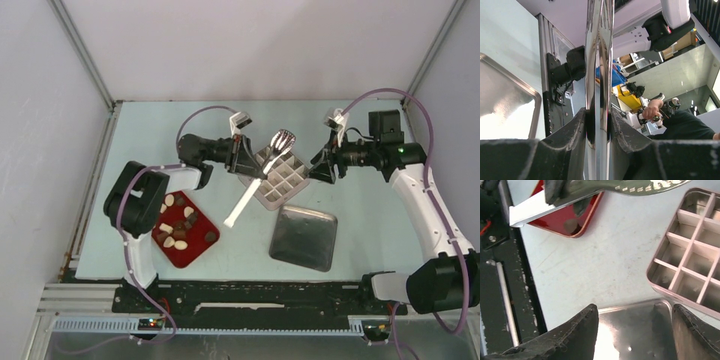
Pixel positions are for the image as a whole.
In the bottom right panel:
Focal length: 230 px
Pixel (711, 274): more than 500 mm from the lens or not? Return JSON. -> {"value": false}
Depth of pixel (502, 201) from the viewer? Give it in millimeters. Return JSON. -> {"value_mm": 605}
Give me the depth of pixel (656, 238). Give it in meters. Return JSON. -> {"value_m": 0.42}
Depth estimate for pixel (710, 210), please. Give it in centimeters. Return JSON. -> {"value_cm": 36}
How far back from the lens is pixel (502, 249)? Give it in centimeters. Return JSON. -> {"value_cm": 56}
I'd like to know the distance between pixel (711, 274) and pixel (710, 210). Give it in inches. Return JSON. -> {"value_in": 5}
